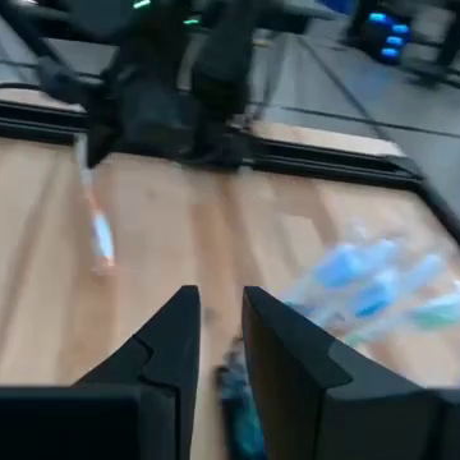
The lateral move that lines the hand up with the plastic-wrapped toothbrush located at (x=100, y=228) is 10.5 centimetres to the left.
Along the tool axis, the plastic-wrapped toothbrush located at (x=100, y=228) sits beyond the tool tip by 35.7 centimetres.
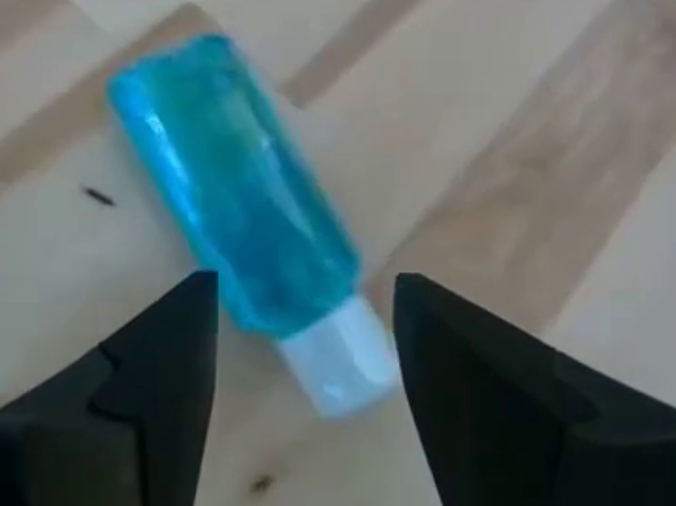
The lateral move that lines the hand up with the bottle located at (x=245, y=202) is 1.1 centimetres to the left.
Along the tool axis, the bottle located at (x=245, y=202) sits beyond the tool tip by 3.0 centimetres.
